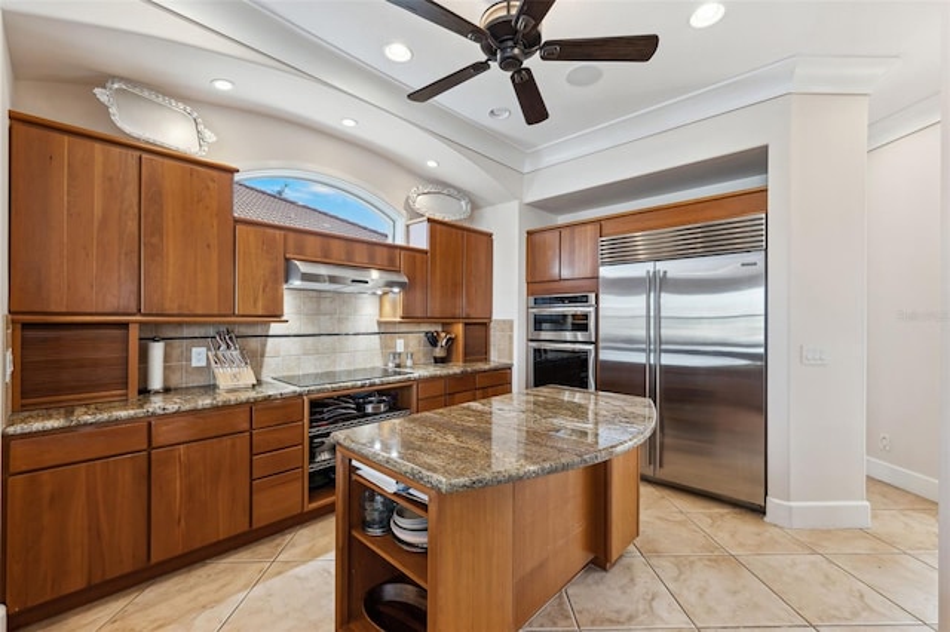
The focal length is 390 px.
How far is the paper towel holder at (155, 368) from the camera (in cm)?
235.5
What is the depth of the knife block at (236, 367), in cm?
253.9
